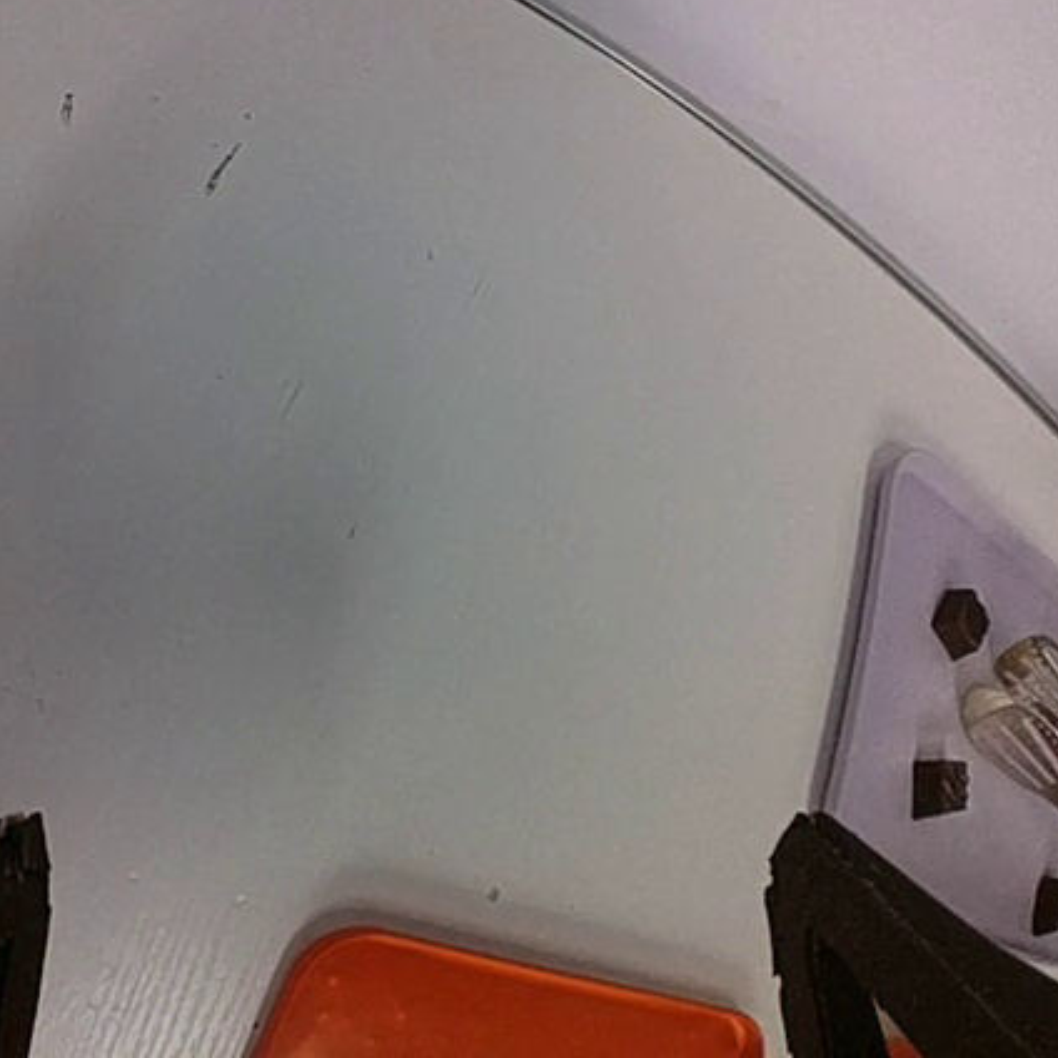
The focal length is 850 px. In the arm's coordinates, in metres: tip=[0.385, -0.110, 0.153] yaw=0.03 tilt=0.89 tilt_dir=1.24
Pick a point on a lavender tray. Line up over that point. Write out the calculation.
Lavender tray: at (979, 857)
Going straight down, the gripper lands at: (196, 808)
Error right in the picture: about 0.361 m
Error up in the picture: about -0.055 m
Picture right, in the arm's axes = (cos(yaw), sin(yaw)) = (cos(0.03), sin(0.03)) = (1.000, 0.030)
Picture up, in the arm's axes = (-sin(yaw), cos(yaw)) = (-0.030, 1.000)
Move = error right * picture right + error up * picture up = 0.361 * (1.000, 0.030) + (-0.055) * (-0.030, 1.000) = (0.363, -0.044) m
New position = tip + move = (0.385, -0.110) + (0.363, -0.044) = (0.748, -0.154) m
Distance to move = sqrt(0.363^2 + (-0.044)^2) = 0.366 m
Lined up before moving (within 0.02 m)? 0.366 >= 0.02, so no
